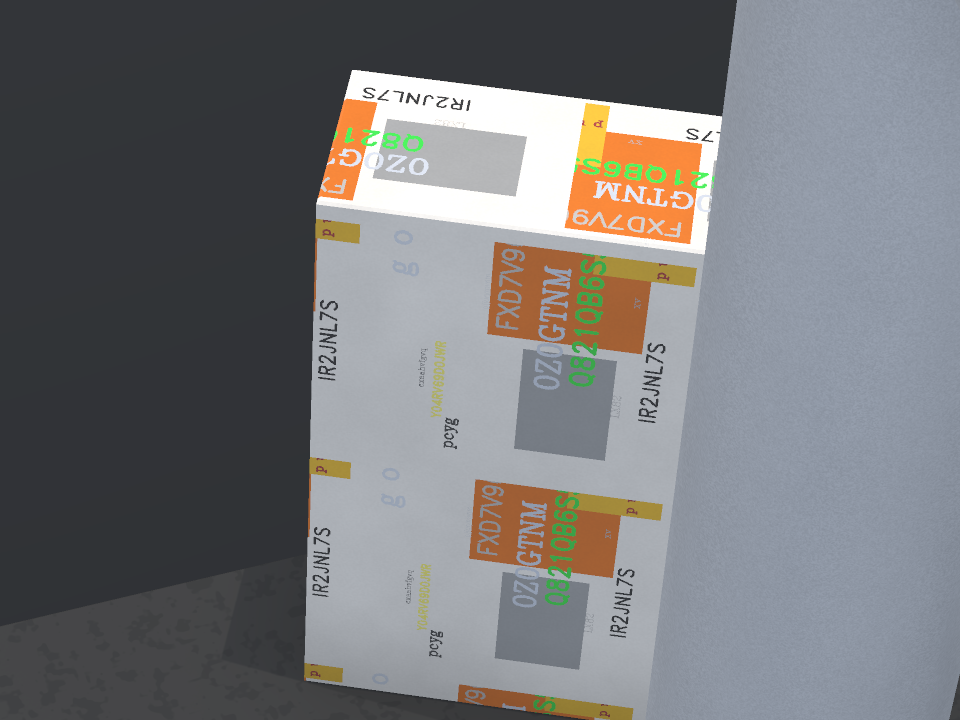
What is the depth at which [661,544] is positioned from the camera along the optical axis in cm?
86.6

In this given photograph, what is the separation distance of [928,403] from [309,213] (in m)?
0.804

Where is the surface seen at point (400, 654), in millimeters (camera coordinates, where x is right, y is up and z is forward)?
(-25, -91, 915)

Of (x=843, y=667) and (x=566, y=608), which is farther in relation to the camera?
(x=566, y=608)

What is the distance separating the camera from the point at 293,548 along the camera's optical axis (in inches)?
58.64

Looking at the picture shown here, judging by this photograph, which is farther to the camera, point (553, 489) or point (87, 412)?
point (87, 412)

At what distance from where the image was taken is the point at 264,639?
3.089ft

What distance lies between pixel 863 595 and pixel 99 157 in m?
0.736

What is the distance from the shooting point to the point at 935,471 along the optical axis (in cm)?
57.0

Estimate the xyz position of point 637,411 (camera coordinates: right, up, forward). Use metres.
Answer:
(0.044, -0.014, 0.831)

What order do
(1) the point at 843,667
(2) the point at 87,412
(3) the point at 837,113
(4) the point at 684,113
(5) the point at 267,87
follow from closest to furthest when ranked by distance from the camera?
(3) the point at 837,113
(1) the point at 843,667
(4) the point at 684,113
(5) the point at 267,87
(2) the point at 87,412

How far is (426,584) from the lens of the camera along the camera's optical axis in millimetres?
891

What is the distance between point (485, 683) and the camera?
3.014 ft

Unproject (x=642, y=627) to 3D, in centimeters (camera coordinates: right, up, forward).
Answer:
(4.9, -8.1, 89.2)

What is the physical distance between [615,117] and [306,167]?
1.659 feet

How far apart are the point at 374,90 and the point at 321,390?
3.41 inches

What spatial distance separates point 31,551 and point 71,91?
0.903 feet

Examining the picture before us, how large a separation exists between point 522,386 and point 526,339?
0.018m

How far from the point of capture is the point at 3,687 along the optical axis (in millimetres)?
921

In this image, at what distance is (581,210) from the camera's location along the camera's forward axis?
0.798 m

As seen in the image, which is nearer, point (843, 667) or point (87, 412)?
point (843, 667)

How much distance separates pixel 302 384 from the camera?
1.412 meters

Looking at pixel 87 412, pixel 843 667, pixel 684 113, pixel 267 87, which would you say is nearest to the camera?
pixel 843 667
